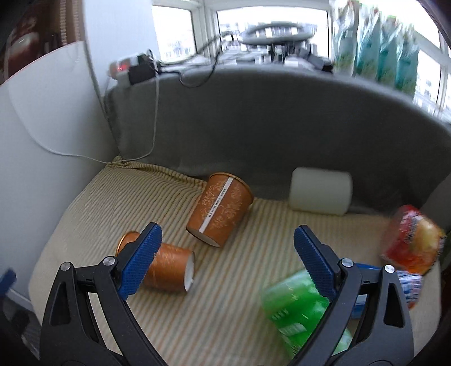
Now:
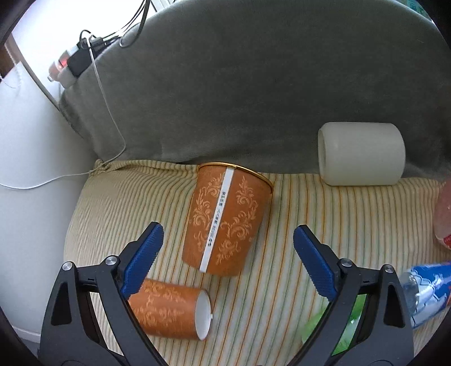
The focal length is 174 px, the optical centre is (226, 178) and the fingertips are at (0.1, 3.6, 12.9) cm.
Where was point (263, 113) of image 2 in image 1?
[258, 155]
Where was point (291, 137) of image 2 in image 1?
[272, 174]
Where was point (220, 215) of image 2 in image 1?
[220, 201]
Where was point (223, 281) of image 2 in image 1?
[210, 249]
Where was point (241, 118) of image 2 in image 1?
[243, 155]
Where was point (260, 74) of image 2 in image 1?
[262, 129]
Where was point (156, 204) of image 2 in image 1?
[167, 199]
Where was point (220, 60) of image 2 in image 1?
[241, 113]
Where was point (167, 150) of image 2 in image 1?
[183, 165]
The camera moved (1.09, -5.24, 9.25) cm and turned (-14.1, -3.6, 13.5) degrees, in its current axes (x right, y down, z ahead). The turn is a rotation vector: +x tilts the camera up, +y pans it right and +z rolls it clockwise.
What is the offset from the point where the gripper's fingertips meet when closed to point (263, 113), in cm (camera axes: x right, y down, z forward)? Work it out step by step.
Match in image 1: (258, 155)
Lens distortion: too large to triangulate
Depth ≈ 17.7 cm
Right of the camera ≈ 4.0 cm
Down from the camera ≈ -7.0 cm
From the fingertips = (right, down, depth) - fingertips = (4.0, -7.0, 17.7) - (0.1, 3.6, 12.9) = (3.9, -10.6, 4.8) cm
Between the fingers? no
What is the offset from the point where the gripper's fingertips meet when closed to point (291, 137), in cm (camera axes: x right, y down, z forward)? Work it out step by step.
Match in image 1: (272, 174)
Lens distortion: too large to triangulate
Depth ≈ 19.3 cm
Right of the camera ≈ 7.7 cm
Down from the camera ≈ -4.8 cm
From the fingertips = (right, down, depth) - fingertips = (7.7, -4.8, 19.3) - (0.1, 3.6, 12.9) = (7.6, -8.4, 6.4) cm
Between the fingers? no
